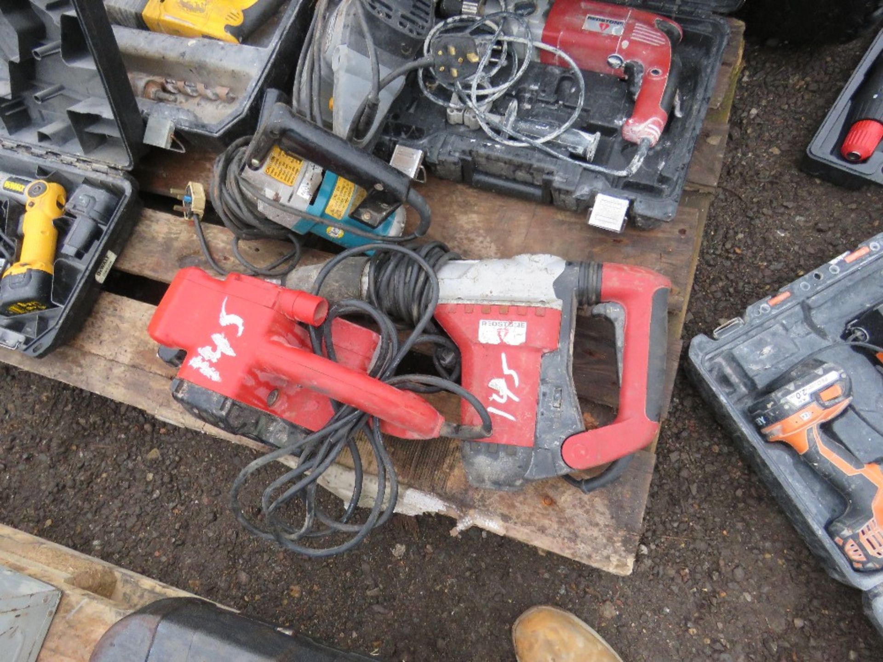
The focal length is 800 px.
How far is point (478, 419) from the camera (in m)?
1.006
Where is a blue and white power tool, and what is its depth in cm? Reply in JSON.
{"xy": [327, 181], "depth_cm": 108.7}
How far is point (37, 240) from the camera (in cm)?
118.2
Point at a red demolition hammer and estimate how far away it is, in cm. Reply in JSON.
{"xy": [535, 353], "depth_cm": 99.7}
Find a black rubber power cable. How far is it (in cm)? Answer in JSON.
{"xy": [350, 427], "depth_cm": 100.3}
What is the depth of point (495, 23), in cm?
118.4
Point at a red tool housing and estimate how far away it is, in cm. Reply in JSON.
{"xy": [278, 352], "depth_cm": 95.4}
